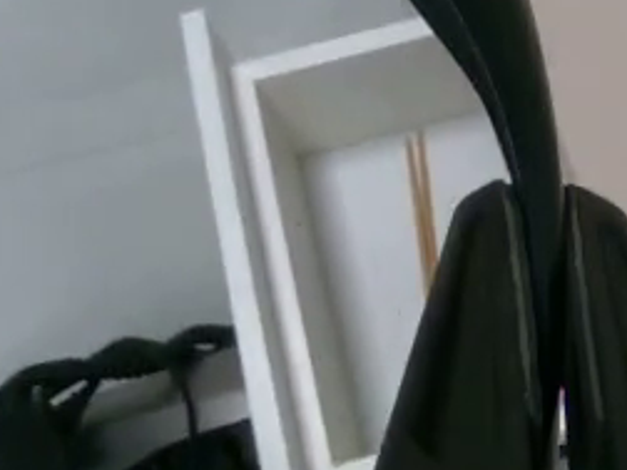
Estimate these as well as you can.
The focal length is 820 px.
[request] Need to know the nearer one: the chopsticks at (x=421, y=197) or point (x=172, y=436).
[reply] Looks like the chopsticks at (x=421, y=197).
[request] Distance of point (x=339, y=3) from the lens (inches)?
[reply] About 45 in.
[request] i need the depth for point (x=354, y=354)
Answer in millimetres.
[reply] 652 mm.
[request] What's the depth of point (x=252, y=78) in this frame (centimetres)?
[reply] The camera is 63 cm from point (x=252, y=78).
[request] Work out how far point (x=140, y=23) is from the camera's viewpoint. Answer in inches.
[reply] The camera is 49 in from point (x=140, y=23).
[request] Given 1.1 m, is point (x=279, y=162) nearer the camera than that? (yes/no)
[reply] yes
